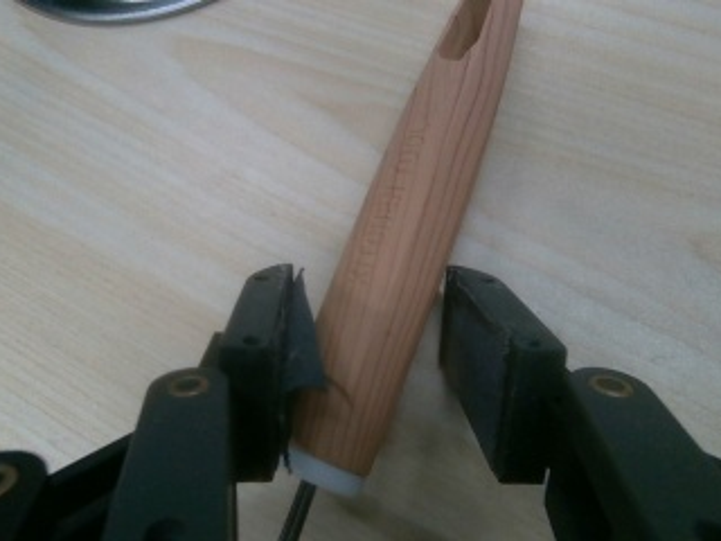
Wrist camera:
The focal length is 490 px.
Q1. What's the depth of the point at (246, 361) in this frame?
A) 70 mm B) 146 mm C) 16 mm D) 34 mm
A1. A

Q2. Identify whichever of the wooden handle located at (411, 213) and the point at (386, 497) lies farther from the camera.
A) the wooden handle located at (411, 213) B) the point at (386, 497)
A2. B

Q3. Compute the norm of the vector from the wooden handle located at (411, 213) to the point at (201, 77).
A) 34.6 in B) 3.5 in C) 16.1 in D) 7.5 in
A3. B

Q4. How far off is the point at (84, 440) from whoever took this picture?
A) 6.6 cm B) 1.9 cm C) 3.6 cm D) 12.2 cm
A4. D

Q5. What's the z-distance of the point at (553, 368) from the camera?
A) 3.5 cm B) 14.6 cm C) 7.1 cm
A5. C

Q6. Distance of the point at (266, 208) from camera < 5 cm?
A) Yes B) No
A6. B

